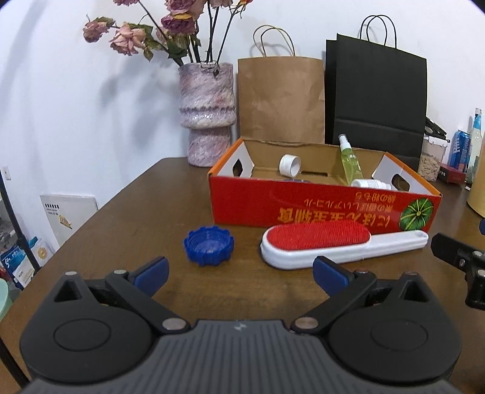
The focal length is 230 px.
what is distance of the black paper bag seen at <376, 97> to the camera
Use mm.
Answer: 401 mm
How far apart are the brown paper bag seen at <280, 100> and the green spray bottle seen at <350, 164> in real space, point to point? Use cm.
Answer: 21.7 cm
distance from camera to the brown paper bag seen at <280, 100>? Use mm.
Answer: 477 mm
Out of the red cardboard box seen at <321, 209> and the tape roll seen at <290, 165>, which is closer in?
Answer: the red cardboard box
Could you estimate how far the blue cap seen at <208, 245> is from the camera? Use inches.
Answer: 9.6 in
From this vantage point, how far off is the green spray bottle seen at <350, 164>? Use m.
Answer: 0.390 m
